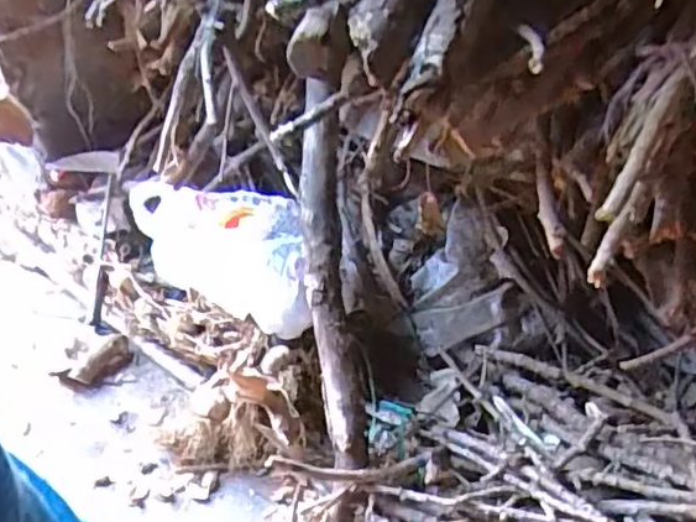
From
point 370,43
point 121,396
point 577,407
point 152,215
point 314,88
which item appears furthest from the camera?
point 152,215

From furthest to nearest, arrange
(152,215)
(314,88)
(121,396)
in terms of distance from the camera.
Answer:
(152,215)
(121,396)
(314,88)

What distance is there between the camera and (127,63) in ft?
3.872

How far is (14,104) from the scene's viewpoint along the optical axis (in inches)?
44.91

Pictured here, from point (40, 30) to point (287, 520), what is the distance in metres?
0.805

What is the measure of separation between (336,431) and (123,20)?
2.266 feet

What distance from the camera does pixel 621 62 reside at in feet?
2.287

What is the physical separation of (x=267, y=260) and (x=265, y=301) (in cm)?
5.1

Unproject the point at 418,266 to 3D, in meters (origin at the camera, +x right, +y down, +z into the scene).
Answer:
(0.106, 0.011, 1.080)

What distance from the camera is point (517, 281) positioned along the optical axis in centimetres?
105.2

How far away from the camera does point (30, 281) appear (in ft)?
3.962

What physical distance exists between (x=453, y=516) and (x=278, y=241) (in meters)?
0.397

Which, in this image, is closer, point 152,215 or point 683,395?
point 683,395

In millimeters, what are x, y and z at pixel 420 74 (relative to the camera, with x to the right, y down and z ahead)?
(65, -160, 650)

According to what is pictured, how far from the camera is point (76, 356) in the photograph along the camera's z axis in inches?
40.82

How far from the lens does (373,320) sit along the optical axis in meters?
1.096

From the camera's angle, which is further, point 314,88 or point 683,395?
point 683,395

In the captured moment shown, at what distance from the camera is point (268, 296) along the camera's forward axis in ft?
2.985

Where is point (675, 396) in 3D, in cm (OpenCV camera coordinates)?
(47.1, 19.5, 99.4)

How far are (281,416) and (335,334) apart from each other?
0.122 metres

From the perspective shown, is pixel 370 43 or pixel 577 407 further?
pixel 577 407

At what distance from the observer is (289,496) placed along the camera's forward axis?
0.853 meters

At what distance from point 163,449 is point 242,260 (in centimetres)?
25.5
